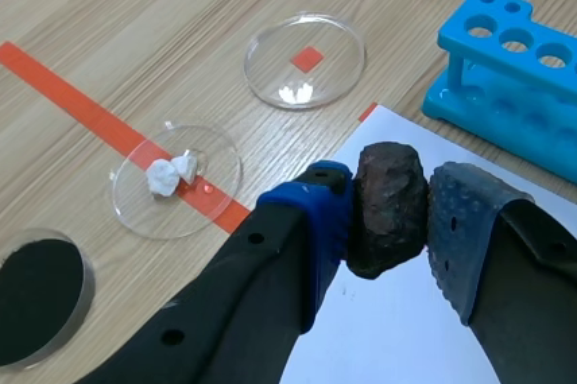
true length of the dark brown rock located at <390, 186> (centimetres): 3.1
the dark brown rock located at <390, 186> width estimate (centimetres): 1.7
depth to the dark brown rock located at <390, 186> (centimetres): 12.1
